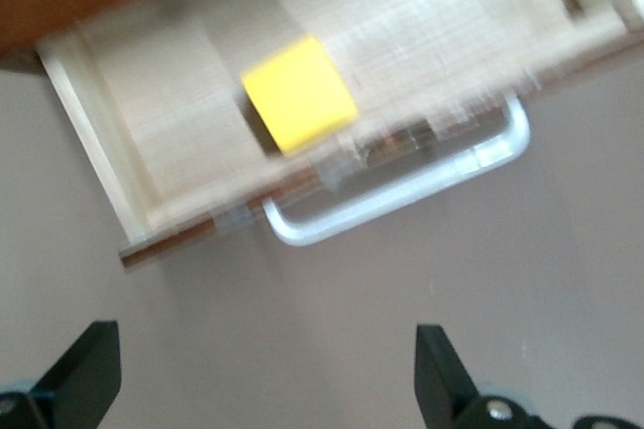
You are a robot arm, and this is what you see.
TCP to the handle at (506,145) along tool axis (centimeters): 14.5
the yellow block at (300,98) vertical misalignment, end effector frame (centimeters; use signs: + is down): -7.6
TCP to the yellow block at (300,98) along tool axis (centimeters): 13.2
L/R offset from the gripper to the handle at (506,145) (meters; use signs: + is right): +0.133
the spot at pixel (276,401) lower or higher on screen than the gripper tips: lower
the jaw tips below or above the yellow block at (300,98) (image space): below
